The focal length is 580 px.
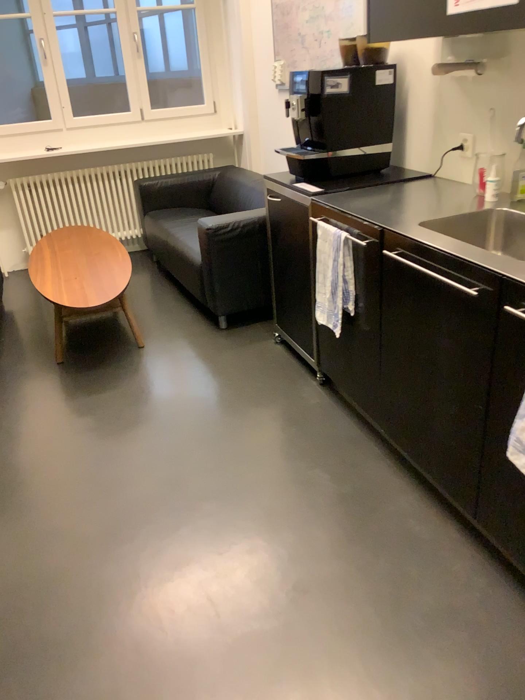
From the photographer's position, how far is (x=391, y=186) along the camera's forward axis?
2557 mm

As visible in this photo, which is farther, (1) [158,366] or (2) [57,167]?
(2) [57,167]

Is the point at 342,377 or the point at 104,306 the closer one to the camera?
the point at 342,377

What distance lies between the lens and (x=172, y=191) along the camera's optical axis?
4.54 m

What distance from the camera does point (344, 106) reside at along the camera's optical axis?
2.51m

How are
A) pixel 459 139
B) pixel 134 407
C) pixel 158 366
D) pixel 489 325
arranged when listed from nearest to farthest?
pixel 489 325 < pixel 459 139 < pixel 134 407 < pixel 158 366

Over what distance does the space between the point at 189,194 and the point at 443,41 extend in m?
2.68

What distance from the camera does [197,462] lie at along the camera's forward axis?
2303 millimetres

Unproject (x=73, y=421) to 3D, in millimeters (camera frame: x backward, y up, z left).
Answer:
(-2639, -357, 850)

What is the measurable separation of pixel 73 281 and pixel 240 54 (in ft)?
8.13

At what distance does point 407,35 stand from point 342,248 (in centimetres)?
75

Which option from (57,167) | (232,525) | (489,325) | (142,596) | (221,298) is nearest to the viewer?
(489,325)

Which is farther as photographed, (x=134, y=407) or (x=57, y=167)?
(x=57, y=167)

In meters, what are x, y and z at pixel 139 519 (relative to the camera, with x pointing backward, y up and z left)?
(-2.03, -0.62, 0.42)

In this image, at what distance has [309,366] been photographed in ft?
9.66

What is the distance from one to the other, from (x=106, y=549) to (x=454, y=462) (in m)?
1.15

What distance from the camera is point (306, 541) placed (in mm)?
1876

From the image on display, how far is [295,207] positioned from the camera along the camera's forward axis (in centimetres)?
260

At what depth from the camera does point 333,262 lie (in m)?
2.28

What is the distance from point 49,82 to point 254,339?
2680 mm

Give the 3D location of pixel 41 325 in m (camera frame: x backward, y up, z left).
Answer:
(-3.72, 0.11, 1.41)

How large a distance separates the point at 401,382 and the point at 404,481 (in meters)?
0.37

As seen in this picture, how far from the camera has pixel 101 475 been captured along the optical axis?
89.2 inches
